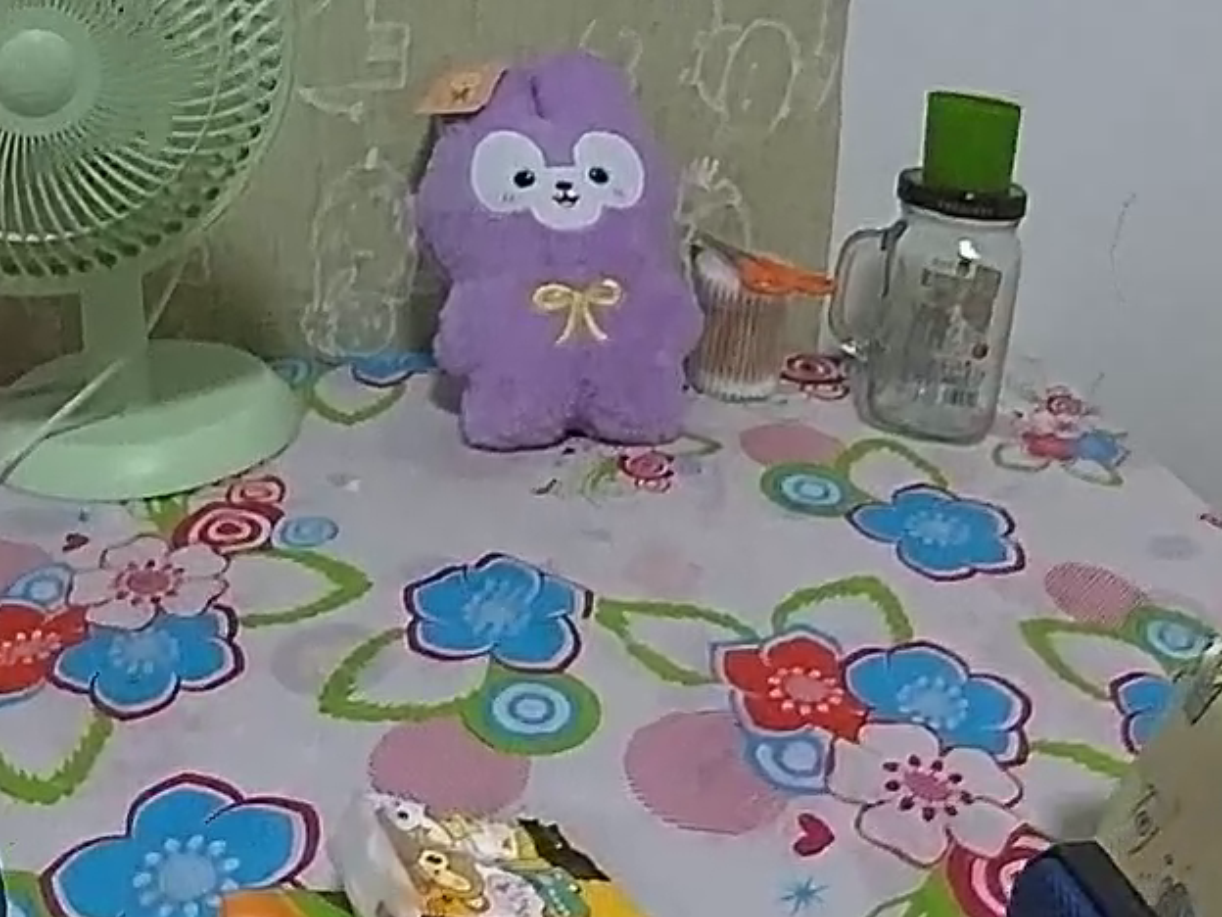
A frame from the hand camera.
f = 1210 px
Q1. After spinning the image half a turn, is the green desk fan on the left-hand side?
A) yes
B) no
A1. B

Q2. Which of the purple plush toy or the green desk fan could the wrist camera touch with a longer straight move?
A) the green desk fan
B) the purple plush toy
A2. B

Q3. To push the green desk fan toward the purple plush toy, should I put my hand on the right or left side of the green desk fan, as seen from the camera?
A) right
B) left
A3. B

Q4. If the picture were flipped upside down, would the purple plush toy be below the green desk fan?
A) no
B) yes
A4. A

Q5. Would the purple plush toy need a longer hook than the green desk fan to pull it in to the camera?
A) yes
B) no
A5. A

